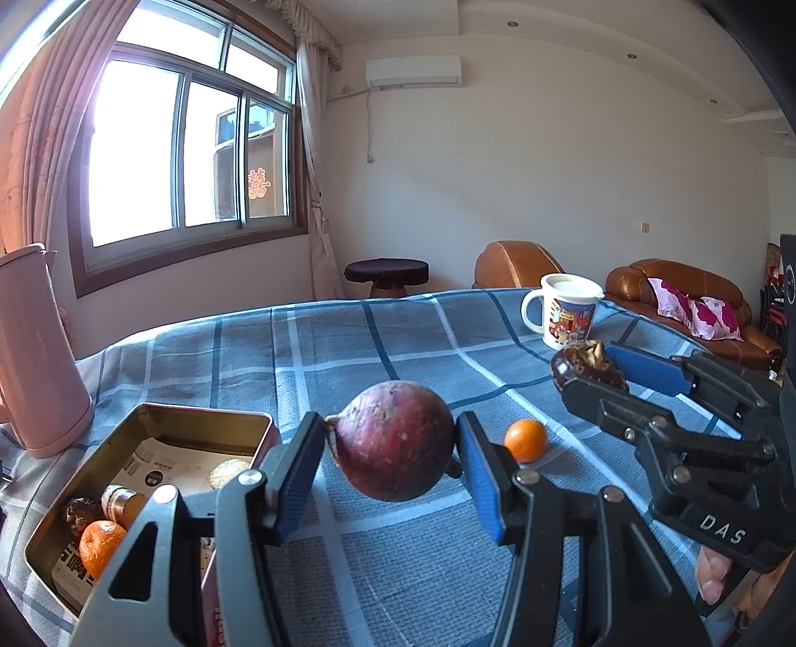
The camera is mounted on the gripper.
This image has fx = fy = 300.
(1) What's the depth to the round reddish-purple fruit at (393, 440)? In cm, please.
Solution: about 10 centimeters
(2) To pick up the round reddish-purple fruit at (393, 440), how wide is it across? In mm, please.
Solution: about 48 millimeters
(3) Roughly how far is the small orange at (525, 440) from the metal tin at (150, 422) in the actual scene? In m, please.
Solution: about 0.33 meters
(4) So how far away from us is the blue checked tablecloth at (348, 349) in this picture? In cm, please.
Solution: about 37 centimeters
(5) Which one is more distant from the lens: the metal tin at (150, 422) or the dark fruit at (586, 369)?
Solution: the metal tin
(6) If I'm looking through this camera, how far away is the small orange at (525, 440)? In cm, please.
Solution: about 21 centimeters
